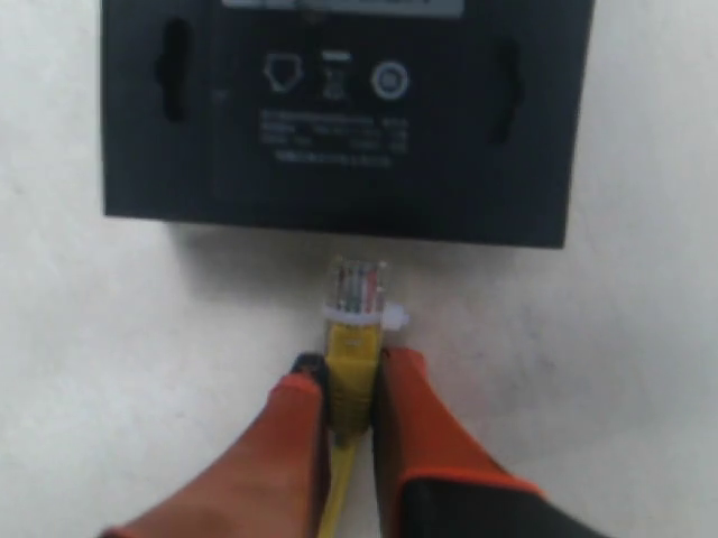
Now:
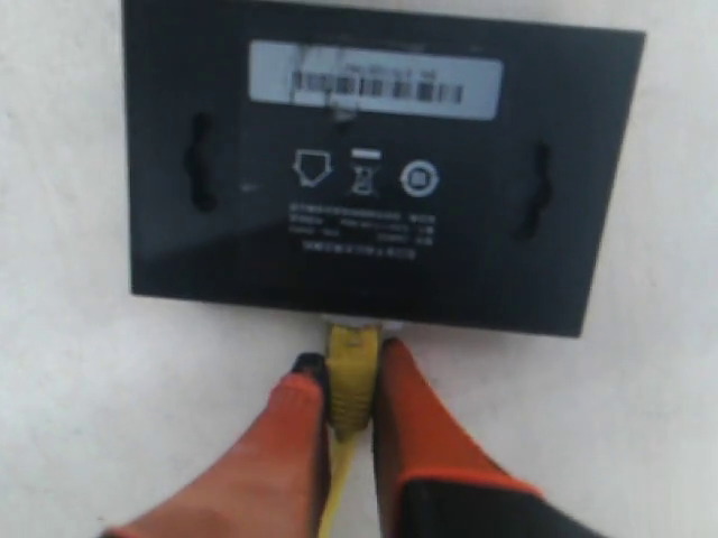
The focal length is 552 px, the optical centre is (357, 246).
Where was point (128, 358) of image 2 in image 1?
[242, 335]
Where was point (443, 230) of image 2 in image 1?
moved
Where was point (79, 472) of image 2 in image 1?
[191, 455]
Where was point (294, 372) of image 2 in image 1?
on the gripper
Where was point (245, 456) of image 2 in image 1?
on the gripper
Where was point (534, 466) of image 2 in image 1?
[668, 457]
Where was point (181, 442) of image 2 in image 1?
hidden
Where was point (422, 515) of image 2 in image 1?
on the gripper
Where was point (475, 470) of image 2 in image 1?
on the gripper
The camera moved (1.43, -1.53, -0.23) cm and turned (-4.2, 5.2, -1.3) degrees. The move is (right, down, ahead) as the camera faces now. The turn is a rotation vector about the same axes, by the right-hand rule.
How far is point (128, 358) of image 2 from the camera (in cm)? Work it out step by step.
Match in image 1: (242, 335)
Lens distortion: small
With the camera's turn undone = (242, 335) rotated by (4.2, -5.2, 1.3) degrees = (188, 292)
Parallax in y = 292 - 358 = -66 px
Pixels from centre = 292 - 246 = 46 px
Depth = (focal length × move down - pixels from centre × move ahead) / parallax = (552 × (-1.53) - 46 × (-0.23)) / (-66) = (-844.56 - (-10.58)) / (-66) = -833.98 / (-66) = 12.6 cm
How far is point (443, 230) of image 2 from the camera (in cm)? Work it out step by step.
Match in image 1: it moved, so can't triangulate
Estimated depth ≈ 9.3 cm
